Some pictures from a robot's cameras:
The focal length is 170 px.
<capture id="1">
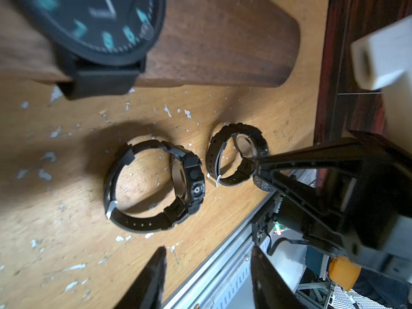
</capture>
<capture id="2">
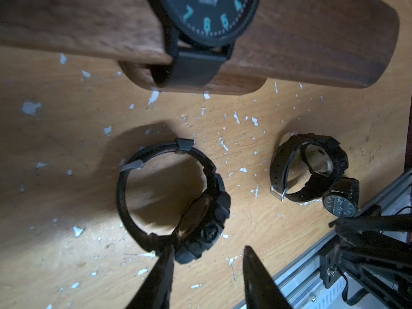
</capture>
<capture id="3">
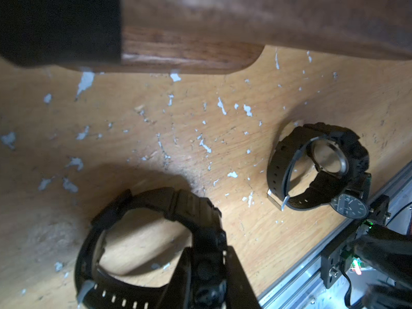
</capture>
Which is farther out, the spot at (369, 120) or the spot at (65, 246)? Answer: spot at (369, 120)
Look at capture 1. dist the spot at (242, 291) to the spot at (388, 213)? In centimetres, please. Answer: 33.5
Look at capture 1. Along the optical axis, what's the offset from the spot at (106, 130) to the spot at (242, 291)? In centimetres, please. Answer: 21.6
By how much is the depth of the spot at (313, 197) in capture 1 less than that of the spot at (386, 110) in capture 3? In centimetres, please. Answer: 11.0
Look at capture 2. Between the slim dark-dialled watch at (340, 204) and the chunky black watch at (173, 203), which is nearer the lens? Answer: chunky black watch
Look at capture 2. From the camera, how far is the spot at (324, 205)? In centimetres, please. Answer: 27.1
